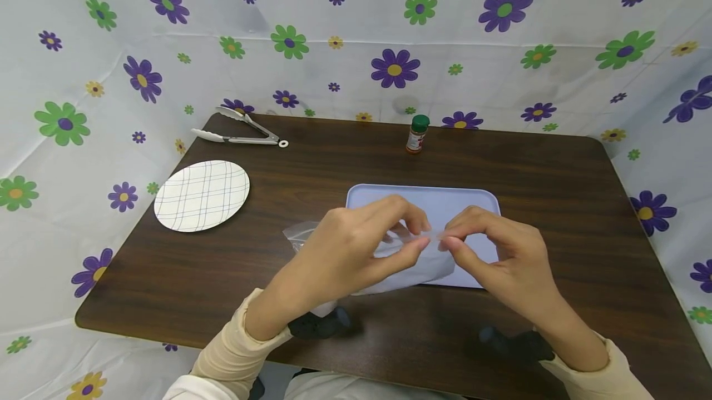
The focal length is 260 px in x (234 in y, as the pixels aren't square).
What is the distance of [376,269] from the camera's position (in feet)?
0.642

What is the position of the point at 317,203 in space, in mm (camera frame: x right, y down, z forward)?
(-83, 8, 549)

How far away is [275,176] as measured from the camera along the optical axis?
58.5 centimetres

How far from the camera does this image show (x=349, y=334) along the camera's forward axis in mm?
416

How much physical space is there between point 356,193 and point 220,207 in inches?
11.45

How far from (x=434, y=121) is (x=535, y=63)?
0.230m

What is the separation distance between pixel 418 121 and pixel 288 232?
40.1 centimetres

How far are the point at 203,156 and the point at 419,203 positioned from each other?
0.528m

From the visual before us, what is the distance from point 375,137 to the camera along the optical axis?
66.7 cm

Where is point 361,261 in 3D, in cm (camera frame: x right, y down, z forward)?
(0.4, 4.9, 18.7)

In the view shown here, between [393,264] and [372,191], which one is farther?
[372,191]

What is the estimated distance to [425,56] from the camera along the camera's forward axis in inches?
19.61

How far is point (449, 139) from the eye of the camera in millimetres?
654

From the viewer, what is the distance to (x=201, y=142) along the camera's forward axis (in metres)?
0.662

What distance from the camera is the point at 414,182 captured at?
0.578 meters

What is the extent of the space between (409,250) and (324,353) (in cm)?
31.6

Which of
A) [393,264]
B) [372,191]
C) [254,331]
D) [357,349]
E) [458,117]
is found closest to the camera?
[393,264]

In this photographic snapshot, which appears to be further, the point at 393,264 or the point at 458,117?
the point at 458,117

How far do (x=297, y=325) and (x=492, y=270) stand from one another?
7.34 inches

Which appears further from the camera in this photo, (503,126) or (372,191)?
(503,126)

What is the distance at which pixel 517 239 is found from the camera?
0.622 ft

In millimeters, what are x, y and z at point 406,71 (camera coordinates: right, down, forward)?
(102, -294, 529)

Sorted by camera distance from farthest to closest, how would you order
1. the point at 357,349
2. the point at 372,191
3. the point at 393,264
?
the point at 372,191
the point at 357,349
the point at 393,264
